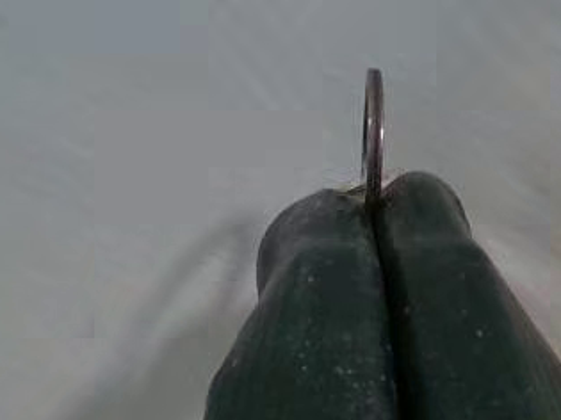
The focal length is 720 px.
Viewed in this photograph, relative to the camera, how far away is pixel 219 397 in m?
0.063

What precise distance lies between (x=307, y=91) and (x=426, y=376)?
0.217 feet

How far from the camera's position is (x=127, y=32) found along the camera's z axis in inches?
4.86

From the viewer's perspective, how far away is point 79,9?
0.123 meters

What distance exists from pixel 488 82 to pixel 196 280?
2.76 inches

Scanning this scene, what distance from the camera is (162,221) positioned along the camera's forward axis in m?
0.141

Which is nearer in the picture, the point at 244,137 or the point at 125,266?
the point at 244,137

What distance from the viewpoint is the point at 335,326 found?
0.065 m

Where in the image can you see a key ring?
[373, 134]

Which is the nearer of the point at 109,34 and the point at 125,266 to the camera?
the point at 109,34

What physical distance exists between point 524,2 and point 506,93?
14 mm

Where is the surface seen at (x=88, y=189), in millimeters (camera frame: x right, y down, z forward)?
(-37, -4, 142)

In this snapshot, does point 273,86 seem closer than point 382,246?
No

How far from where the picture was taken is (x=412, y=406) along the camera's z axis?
0.061 meters

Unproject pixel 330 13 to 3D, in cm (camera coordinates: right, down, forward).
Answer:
(0.8, -3.1, 11.3)

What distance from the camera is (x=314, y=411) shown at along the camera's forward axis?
0.058 meters

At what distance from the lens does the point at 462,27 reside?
10.9cm

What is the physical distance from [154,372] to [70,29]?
0.256ft
